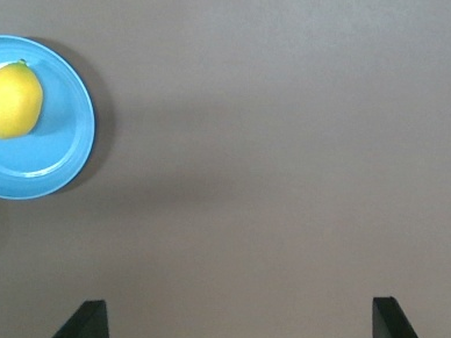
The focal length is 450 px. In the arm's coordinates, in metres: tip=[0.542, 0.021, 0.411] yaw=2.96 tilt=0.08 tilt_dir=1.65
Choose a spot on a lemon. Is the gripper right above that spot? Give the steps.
Lemon: pixel (11, 101)
Spot straight below the gripper: (252, 125)
Offset right in the image ≈ -0.264 m
Offset up in the image ≈ 0.043 m
Image right, in the arm's axes = (cos(yaw), sin(yaw)) = (cos(2.96), sin(2.96)) = (-0.984, 0.181)
Image up, in the arm's axes = (-sin(yaw), cos(yaw)) = (-0.181, -0.984)
Move = offset right × image right + offset up × image up = -0.264 × (-0.984, 0.181) + 0.043 × (-0.181, -0.984) = (0.252, -0.090) m
Goal = tip + move = (0.542, 0.021) + (0.252, -0.090) = (0.794, -0.069) m
Length of the move = √(0.252² + (-0.090)²) = 0.268 m
Lined up (within 0.02 m)? 0.268 ≥ 0.02, so no
